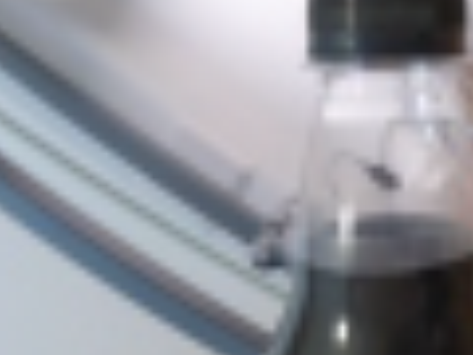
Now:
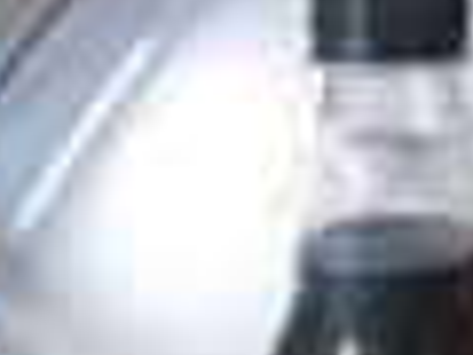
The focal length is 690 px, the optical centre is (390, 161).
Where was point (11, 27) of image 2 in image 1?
out of view
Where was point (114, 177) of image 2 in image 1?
out of view
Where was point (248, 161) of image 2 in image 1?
out of view
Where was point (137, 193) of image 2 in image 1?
out of view
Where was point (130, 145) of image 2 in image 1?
out of view
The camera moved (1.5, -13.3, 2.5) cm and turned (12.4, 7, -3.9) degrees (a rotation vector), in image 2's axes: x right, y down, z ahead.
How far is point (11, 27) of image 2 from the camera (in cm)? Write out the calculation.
Same point in image 1: out of view, so can't triangulate
Depth: about 49.6 cm
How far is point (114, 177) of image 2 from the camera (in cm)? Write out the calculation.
Same point in image 1: out of view, so can't triangulate
Depth: about 54.2 cm
